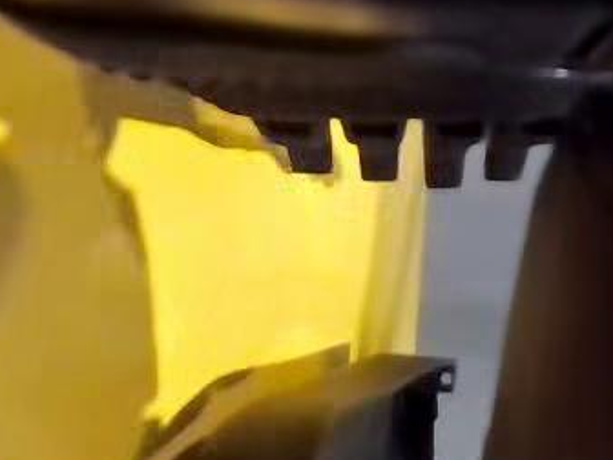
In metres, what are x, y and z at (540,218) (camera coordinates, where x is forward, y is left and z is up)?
(0.068, -0.031, 0.002)

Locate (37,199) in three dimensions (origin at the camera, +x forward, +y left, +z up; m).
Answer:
(0.095, 0.041, 0.005)

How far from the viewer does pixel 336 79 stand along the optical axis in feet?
0.21

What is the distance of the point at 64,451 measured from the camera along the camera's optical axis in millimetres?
102

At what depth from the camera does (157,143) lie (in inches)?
4.77

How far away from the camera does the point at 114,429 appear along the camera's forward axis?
0.11m

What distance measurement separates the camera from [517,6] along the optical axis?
46 mm

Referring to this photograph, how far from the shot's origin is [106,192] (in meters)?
0.11

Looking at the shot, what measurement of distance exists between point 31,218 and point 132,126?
28 millimetres

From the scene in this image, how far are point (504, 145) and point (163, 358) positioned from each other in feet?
0.28

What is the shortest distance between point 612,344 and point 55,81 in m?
0.09

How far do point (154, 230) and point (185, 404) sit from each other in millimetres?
43

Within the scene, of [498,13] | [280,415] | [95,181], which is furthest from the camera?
[280,415]

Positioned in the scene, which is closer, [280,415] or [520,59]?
[520,59]

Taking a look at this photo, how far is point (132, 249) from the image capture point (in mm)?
116

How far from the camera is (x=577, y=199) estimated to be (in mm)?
59

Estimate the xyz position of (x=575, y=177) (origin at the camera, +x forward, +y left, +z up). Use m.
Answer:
(0.060, -0.031, 0.006)

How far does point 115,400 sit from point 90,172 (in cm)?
4.3

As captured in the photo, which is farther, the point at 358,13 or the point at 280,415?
the point at 280,415

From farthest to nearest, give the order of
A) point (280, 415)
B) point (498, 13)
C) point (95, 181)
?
point (280, 415), point (95, 181), point (498, 13)

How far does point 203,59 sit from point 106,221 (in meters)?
0.06

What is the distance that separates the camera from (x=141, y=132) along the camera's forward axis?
0.382ft

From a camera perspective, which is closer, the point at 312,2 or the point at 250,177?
the point at 312,2
